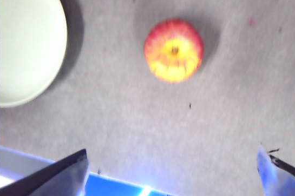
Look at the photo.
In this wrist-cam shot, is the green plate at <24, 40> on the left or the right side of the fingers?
left
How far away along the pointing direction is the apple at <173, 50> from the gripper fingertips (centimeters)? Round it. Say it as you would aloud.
sixteen centimetres
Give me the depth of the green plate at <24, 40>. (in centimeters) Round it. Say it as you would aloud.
thirty-six centimetres
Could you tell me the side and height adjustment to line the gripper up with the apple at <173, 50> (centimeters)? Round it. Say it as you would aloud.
left: zero centimetres and up: four centimetres
